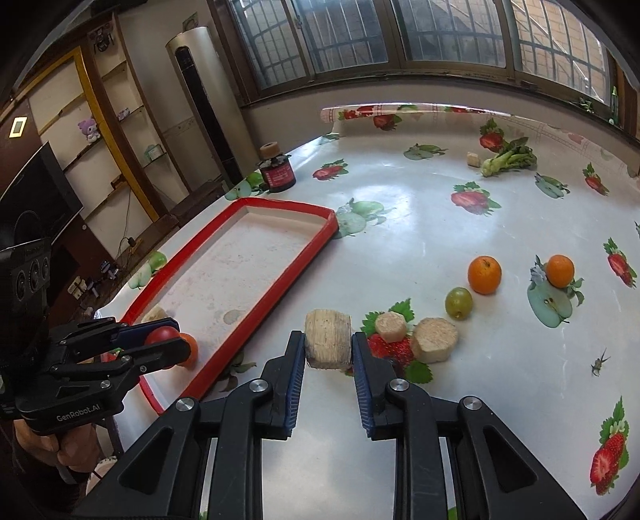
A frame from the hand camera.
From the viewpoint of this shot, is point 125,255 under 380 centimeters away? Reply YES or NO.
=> YES
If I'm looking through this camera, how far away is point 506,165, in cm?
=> Point 506,165 sits about 31.8 centimeters away.
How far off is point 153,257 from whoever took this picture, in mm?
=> Roughly 385 millimeters.
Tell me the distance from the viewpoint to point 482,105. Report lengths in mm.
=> Its depth is about 827 millimeters.
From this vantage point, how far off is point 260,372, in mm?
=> About 204 millimeters from the camera.
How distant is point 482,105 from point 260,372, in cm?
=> Close to 135.8 centimeters.
